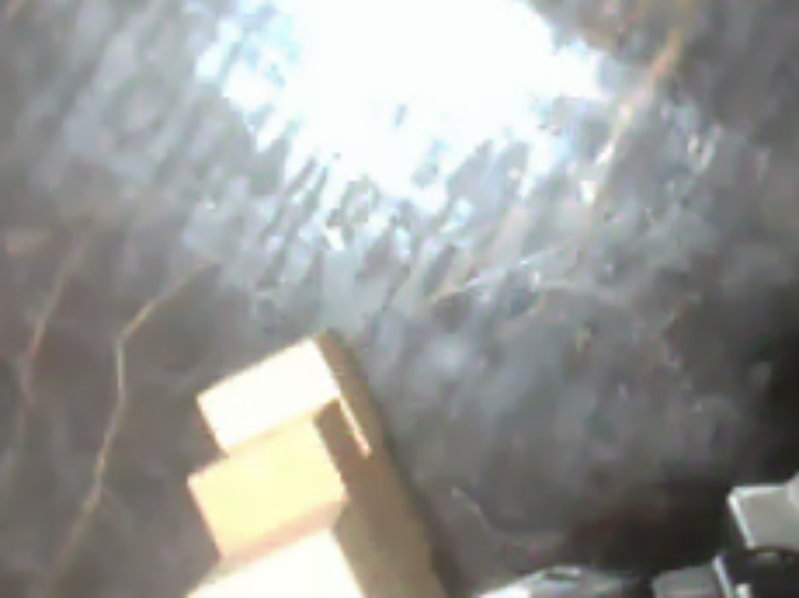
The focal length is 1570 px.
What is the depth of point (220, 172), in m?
0.40
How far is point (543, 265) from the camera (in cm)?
39.9
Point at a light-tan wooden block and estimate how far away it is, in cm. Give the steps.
Position in the image: (307, 377)
Edges: (206, 392), (363, 392)
Size in the image = 363 - 206 = 157 px
True size ≈ 4.0 cm
Distance = focal length * true size / size in the image = 1570 * 4.0 / 157 = 40.0 cm
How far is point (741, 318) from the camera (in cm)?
39.8
